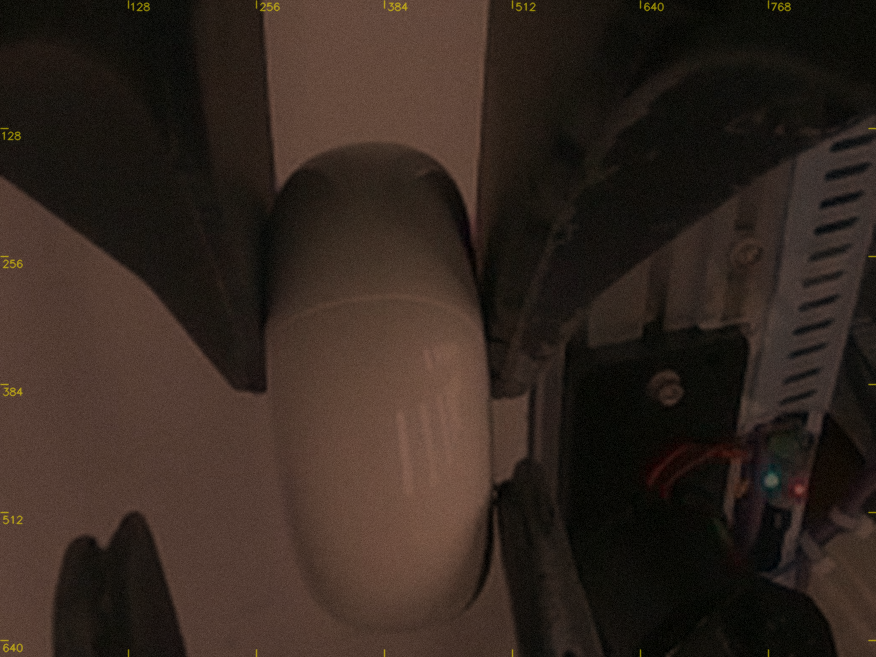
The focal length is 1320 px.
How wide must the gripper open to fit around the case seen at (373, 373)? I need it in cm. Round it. 2
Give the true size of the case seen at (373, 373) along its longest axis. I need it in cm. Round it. 5
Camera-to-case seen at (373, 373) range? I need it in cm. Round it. 11
